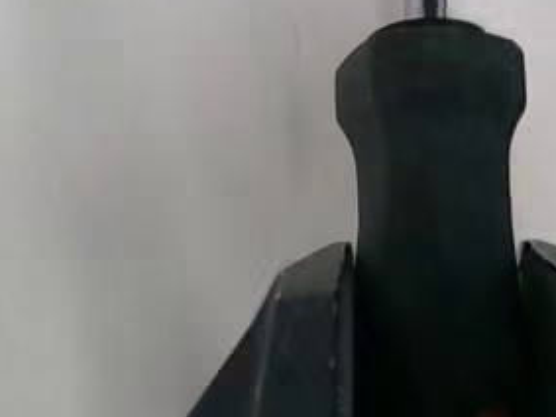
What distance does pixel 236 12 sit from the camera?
0.142 metres

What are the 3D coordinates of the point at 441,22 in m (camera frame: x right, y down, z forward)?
(0.020, -0.023, 0.096)

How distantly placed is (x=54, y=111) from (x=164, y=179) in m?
0.023

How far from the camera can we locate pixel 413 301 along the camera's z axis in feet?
0.272

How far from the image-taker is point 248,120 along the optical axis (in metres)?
0.137

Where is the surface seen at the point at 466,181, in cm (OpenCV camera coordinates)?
(2.1, -0.3, 8.7)

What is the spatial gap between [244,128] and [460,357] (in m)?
0.069

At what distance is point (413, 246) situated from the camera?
8.5cm

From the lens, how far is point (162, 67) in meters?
0.140

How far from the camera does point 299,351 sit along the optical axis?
0.235 ft

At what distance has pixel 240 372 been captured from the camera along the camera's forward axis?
0.072 metres

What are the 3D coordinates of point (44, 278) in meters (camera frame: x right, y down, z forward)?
(-0.037, 0.011, 0.131)

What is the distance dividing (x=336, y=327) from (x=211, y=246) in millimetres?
59

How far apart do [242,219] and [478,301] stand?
5.8cm

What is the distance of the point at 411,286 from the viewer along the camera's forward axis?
3.30 inches

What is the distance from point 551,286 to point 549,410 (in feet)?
0.042

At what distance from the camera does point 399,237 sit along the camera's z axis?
0.284 ft
